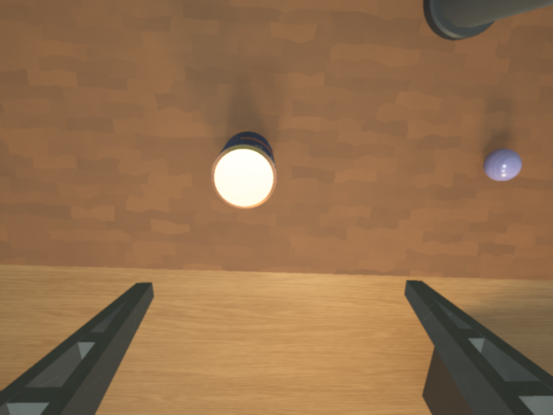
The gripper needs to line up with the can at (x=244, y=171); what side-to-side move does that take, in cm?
Left by 2.8 centimetres.

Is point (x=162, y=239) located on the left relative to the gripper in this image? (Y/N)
Y.

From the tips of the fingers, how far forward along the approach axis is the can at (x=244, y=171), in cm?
25.4 centimetres.

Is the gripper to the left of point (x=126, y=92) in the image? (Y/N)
N.

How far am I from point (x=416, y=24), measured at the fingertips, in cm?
43.7 centimetres.

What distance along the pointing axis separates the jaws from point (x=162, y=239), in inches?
14.7 inches.

